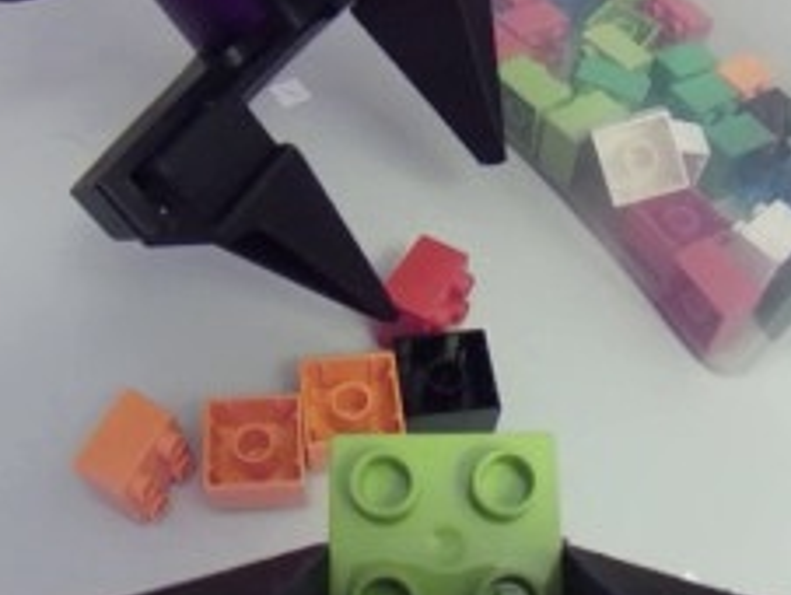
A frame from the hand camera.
Q1. If this photo were flipped top-to-bottom, would the light green duplo brick seen at (446, 544) be to the left or right of the loose bricks?
a: right
b: left
A1. a

Q2. Suppose the light green duplo brick seen at (446, 544) is rotated so it points at the loose bricks. Does it then point right or left in the camera's view?
a: left
b: right
A2. a

Q3. With only the camera's flash lighting them and equally reflective surfaces, which should I tell someone will look brighter, the loose bricks or the light green duplo brick seen at (446, 544)?
a: the light green duplo brick
b: the loose bricks
A3. a

